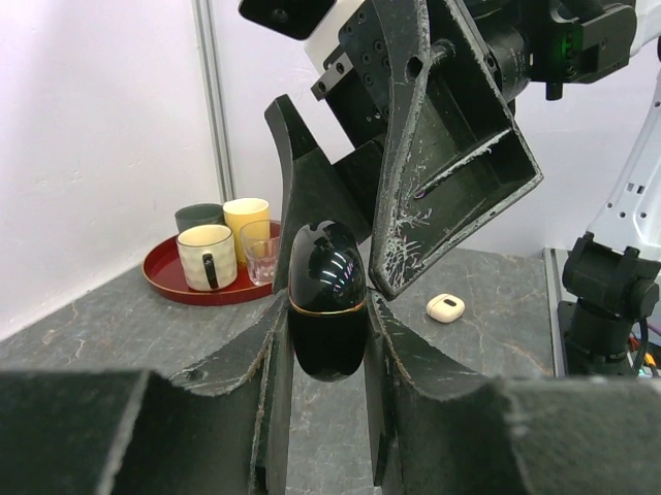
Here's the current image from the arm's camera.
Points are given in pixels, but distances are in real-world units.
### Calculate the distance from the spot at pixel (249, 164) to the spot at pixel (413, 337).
about 0.917 meters

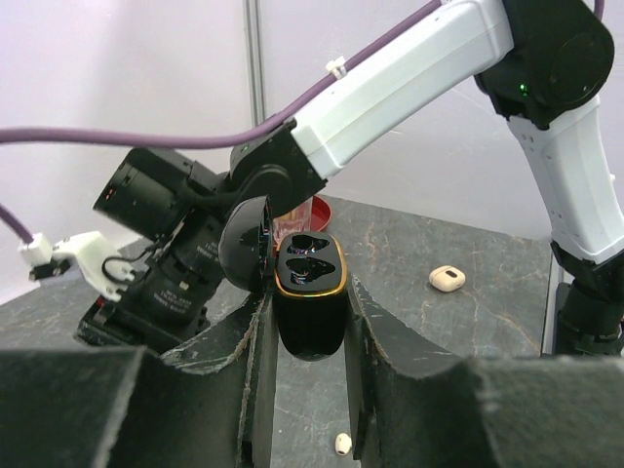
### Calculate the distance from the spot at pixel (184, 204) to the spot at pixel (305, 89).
about 0.702 meters

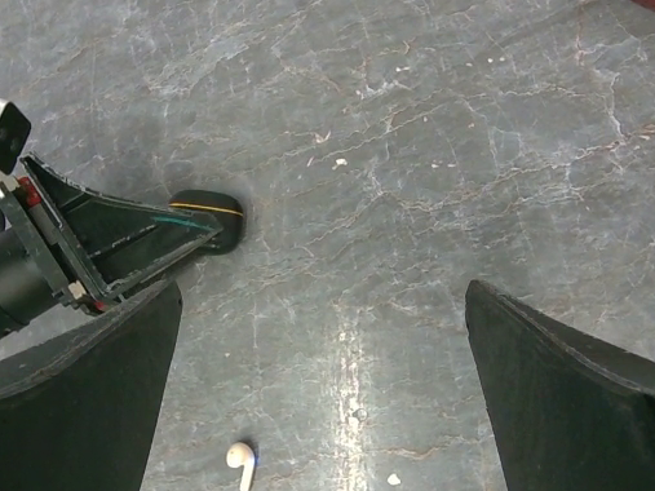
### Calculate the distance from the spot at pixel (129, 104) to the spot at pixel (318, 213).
about 0.206 meters

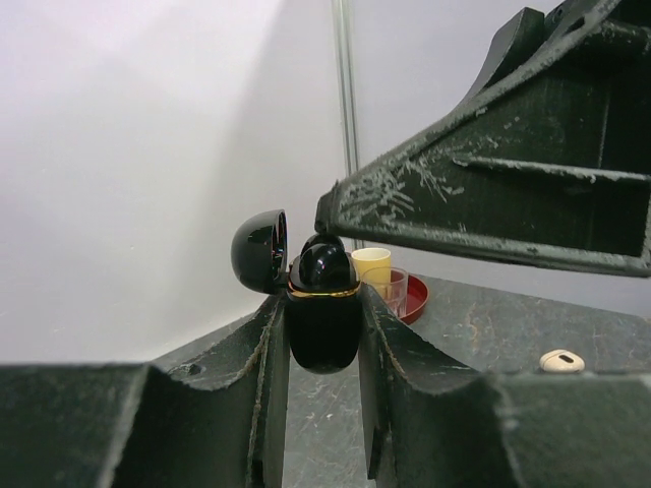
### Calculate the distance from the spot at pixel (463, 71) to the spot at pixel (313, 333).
about 0.837 meters

